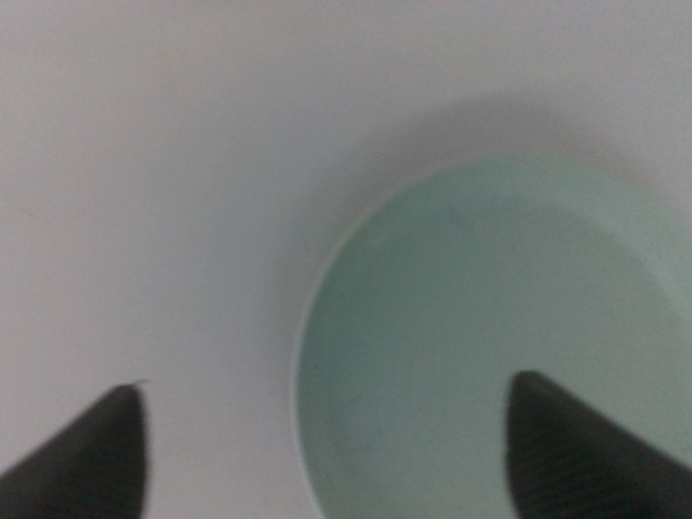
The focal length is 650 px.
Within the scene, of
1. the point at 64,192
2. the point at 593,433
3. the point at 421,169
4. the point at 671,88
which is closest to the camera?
the point at 593,433

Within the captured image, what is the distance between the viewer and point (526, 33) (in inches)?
11.64

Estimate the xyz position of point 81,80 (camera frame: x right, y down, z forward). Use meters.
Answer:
(-0.105, -0.071, 0.255)

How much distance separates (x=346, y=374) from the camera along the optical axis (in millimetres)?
255

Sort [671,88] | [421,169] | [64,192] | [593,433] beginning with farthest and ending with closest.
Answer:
[671,88] > [421,169] > [64,192] > [593,433]

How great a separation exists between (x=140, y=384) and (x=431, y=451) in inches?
4.59

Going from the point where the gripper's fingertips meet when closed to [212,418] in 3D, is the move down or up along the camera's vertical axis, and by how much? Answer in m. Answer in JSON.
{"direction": "down", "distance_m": 0.032}

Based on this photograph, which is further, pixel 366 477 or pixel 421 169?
pixel 421 169

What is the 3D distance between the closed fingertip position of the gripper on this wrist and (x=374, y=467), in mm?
146

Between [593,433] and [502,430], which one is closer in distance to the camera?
[593,433]

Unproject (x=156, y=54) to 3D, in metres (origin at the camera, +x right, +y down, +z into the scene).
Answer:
(-0.076, -0.083, 0.261)

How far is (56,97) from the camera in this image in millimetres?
252

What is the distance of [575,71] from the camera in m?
0.30

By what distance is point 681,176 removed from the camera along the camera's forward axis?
1.002 ft

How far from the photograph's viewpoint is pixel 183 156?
0.848 ft

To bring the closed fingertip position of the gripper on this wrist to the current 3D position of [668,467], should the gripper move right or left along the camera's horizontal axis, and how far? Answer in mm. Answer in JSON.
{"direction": "right", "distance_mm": 43}

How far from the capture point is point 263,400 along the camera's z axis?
9.88 inches

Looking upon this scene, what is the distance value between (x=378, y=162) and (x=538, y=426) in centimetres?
18.2

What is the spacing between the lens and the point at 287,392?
253 mm

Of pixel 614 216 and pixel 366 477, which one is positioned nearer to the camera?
pixel 366 477

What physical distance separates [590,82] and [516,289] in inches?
4.02

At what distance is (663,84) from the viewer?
0.31 meters

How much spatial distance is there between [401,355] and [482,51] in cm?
13.8

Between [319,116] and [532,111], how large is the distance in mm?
96

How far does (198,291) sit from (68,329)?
0.165ft

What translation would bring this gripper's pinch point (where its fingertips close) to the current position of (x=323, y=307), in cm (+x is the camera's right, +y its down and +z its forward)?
(-0.7, -1.0, 13.6)

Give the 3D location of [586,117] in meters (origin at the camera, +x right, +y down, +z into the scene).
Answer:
(0.107, -0.063, 0.298)
